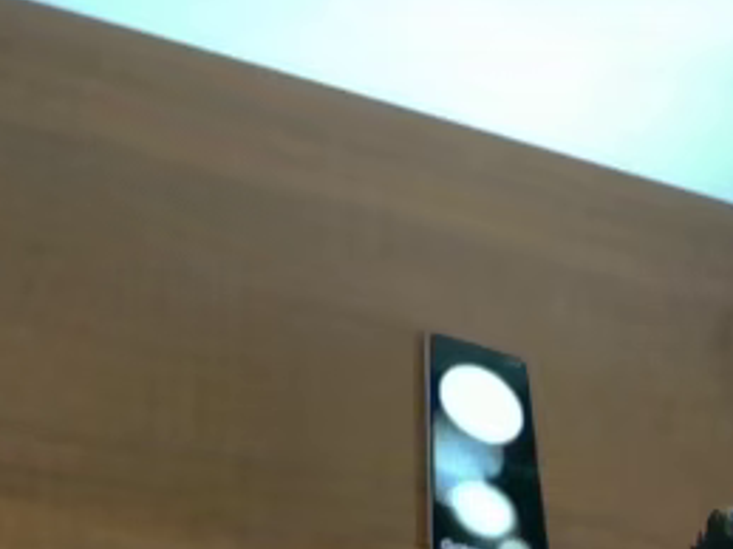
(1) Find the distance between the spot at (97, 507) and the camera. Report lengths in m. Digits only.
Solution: 0.444
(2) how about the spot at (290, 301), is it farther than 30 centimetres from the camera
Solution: Yes.
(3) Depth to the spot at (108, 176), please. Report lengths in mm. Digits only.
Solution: 598
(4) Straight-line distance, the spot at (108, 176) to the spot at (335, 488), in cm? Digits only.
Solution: 25.4
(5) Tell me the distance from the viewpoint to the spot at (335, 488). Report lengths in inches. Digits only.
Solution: 20.0
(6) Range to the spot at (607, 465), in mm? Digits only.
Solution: 602
